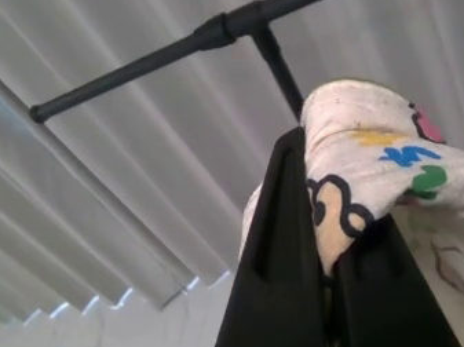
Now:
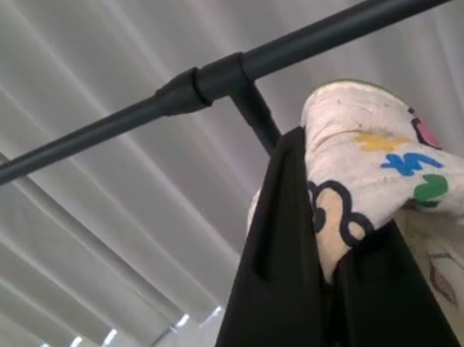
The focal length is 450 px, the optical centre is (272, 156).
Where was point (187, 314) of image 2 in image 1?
[198, 277]
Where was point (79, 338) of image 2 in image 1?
[96, 296]
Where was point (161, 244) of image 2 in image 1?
[177, 206]
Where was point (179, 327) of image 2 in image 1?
[190, 289]
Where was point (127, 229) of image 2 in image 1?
[146, 191]
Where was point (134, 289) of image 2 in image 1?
[149, 250]
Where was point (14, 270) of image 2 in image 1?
[40, 228]
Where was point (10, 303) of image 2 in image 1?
[34, 261]
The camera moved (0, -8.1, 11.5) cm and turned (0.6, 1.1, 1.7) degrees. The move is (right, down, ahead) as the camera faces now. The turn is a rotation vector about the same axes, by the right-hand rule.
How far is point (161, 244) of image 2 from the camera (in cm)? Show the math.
Same point in image 1: (177, 206)
Lens distortion: small
With the camera's turn undone = (177, 206) rotated by (-0.6, -1.1, -1.7) degrees = (169, 214)
Parallax in y = 214 - 244 = -30 px
Pixels from centre = 214 - 156 = 58 px
Depth = (focal length * move down - pixels from centre * move ahead) / parallax = (450 * (-8.1) - 58 * 11.5) / (-30) = (-3645 - 667) / (-30) = -4312 / (-30) = 143.7 cm
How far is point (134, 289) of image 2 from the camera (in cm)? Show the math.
Same point in image 1: (149, 250)
Lens distortion: small
With the camera's turn undone = (149, 250) rotated by (-0.6, -1.1, -1.7) degrees = (142, 259)
Parallax in y = 259 - 289 = -30 px
Pixels from centre = 259 - 156 = 103 px
Depth = (focal length * move down - pixels from centre * move ahead) / parallax = (450 * (-8.1) - 103 * 11.5) / (-30) = (-3645 - 1184.5) / (-30) = -4829.5 / (-30) = 161.0 cm
